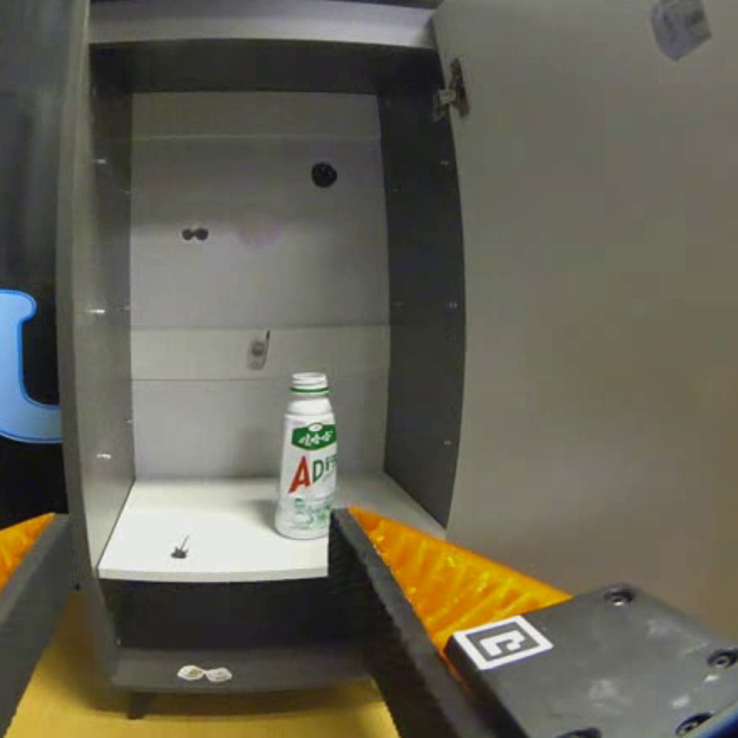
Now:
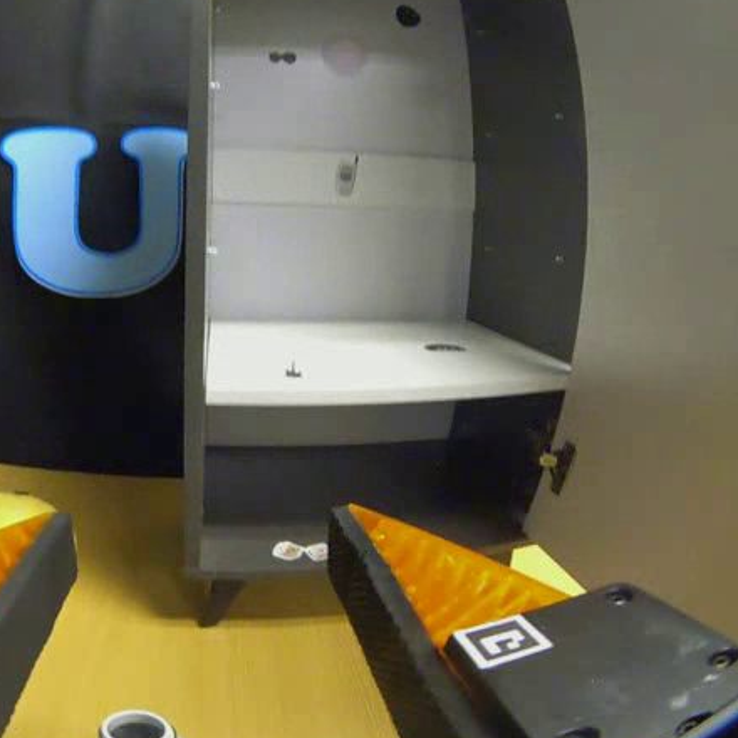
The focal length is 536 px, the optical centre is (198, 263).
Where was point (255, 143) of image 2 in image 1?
[170, 323]
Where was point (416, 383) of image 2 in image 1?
[287, 569]
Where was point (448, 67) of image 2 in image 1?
[365, 227]
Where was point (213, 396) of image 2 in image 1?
[102, 572]
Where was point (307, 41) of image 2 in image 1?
[220, 213]
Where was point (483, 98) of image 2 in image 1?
[396, 259]
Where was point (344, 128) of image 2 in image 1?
[257, 302]
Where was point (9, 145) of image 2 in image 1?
out of view
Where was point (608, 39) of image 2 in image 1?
[498, 236]
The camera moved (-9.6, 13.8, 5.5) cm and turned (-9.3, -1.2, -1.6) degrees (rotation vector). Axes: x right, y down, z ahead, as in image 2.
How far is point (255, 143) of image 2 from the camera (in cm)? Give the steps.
Same point in image 1: (170, 323)
Lens distortion: too large to triangulate
Depth ≈ 65.2 cm
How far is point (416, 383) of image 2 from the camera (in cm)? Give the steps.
Same point in image 1: (287, 569)
Lens distortion: too large to triangulate
Depth ≈ 40.3 cm
